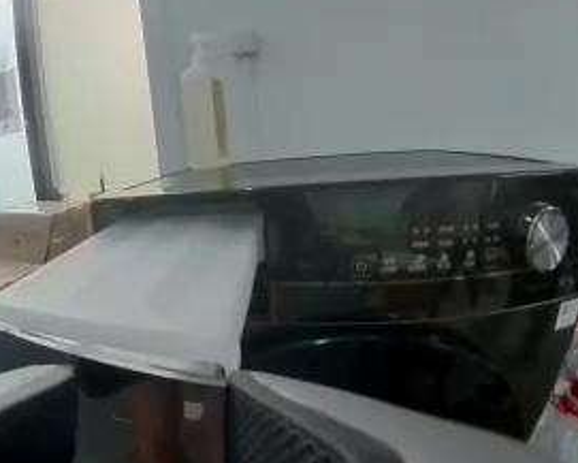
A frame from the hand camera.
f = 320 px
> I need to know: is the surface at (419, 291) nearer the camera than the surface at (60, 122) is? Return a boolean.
true
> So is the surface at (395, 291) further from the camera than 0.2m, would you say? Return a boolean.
true
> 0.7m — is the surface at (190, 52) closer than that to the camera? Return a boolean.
false
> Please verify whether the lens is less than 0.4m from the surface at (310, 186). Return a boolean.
true
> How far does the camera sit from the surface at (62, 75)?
approx. 1.312m
